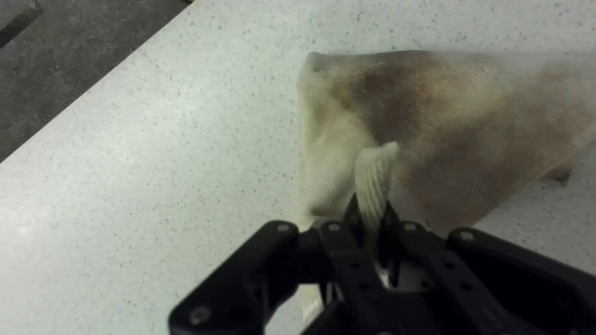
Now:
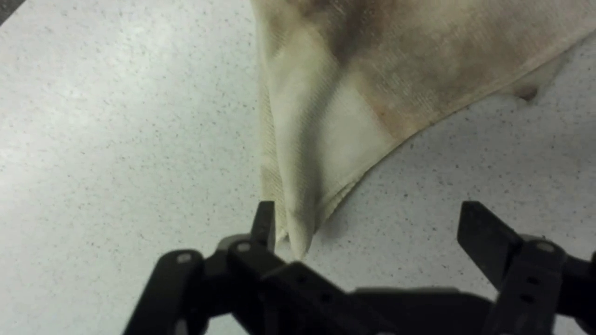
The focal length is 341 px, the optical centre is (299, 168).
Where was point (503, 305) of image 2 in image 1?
on the gripper
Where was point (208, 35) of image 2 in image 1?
[255, 113]
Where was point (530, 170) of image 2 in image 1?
[566, 246]
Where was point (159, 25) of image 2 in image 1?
[211, 104]
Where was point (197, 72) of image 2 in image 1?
[242, 144]
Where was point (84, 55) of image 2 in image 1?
[142, 127]
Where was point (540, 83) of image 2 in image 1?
[569, 163]
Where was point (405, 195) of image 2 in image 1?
hidden
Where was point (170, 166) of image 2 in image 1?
[210, 229]
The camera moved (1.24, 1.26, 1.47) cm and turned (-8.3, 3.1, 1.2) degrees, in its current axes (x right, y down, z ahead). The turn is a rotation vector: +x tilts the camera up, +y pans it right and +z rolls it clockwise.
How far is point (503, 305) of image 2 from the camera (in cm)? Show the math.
In image 1: it moves with the camera, so can't triangulate
Depth ~ 7.9 cm
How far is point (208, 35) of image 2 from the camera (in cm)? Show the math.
In image 1: (255, 113)
Lens distortion: small
With the camera's turn undone = (255, 113) rotated by (8.3, -3.1, -1.2) degrees = (232, 61)
Disparity in y = 61 - 35 = 26 px
Pixels from centre = 61 - 168 = -107 px
Depth = (focal length * move down - pixels from centre * move ahead) / disparity = (341 * 1.26 - (-107) * 1.47) / 26 = (429.66 - (-157.29)) / 26 = 586.95 / 26 = 22.6 cm
